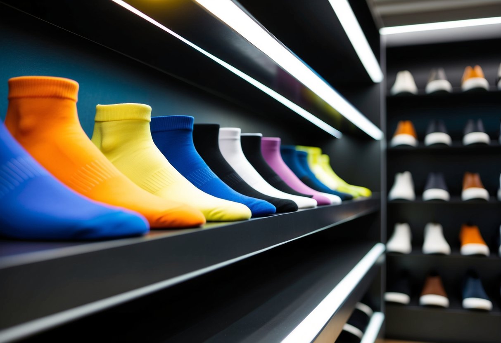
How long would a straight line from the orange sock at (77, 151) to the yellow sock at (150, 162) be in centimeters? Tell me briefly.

About 14.2 centimeters.

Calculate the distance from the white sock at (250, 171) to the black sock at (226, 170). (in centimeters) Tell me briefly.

Roughly 11.4 centimeters in a straight line.

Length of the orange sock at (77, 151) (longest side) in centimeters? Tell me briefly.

About 26.7 centimeters, I think.

